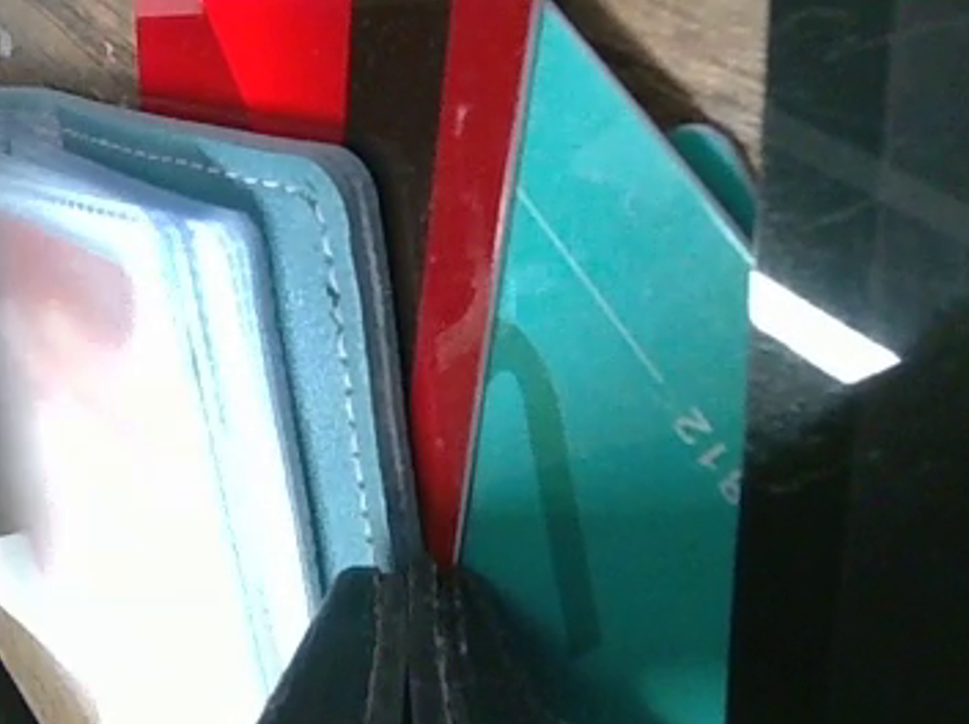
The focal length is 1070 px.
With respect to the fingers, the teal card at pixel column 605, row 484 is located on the right.
